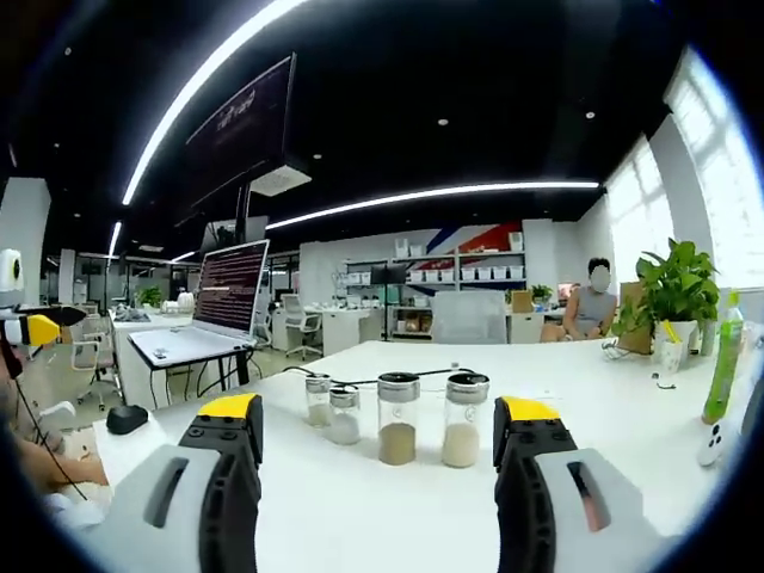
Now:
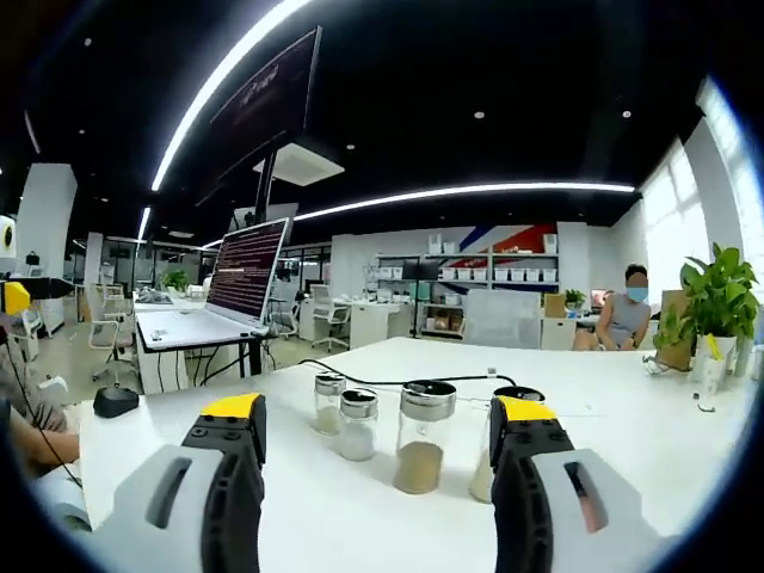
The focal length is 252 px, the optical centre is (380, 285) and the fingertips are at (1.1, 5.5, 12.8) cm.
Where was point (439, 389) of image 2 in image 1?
[406, 378]
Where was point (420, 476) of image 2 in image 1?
[399, 451]
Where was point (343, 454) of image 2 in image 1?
[333, 440]
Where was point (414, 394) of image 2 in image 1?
[386, 382]
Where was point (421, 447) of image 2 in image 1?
[398, 427]
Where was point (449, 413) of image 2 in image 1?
[415, 396]
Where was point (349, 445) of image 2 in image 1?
[338, 432]
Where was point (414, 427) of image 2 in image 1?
[391, 411]
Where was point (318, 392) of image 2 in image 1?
[308, 391]
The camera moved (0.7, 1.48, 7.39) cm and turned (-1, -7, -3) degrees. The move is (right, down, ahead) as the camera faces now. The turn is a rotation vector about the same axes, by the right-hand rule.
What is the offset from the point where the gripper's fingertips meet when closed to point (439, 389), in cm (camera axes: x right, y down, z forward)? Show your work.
Match in image 1: (406, 378)
Lens distortion: too large to triangulate
Depth ≈ 22.8 cm
Right of the camera ≈ 5.8 cm
Down from the camera ≈ 10.3 cm
Offset = (right, down, depth) - fingertips = (5.8, 10.3, 22.8) - (1.1, 5.5, 12.8) = (4.7, 4.8, 10.0) cm
Between the fingers? no
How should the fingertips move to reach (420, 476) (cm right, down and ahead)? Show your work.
Match in image 1: (399, 451)
Lens distortion: too large to triangulate
Depth ≈ 20.2 cm
Right of the camera ≈ 4.2 cm
Down from the camera ≈ 19.8 cm
Offset = (right, down, depth) - fingertips = (4.2, 19.8, 20.2) - (1.1, 5.5, 12.8) = (3.1, 14.3, 7.4) cm
Between the fingers? no
